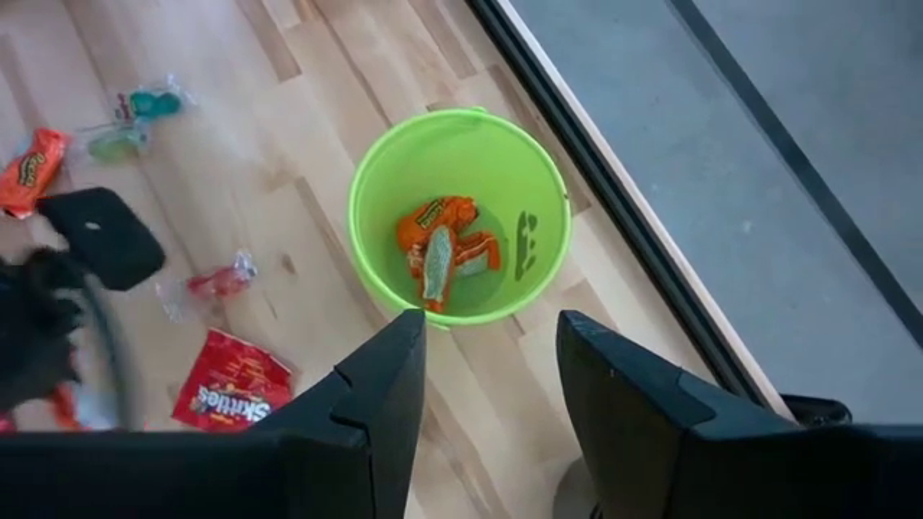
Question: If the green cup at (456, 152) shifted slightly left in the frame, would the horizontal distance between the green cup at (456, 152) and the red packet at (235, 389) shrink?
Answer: yes

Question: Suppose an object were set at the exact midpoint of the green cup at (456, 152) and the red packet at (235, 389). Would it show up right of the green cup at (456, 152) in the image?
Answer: no

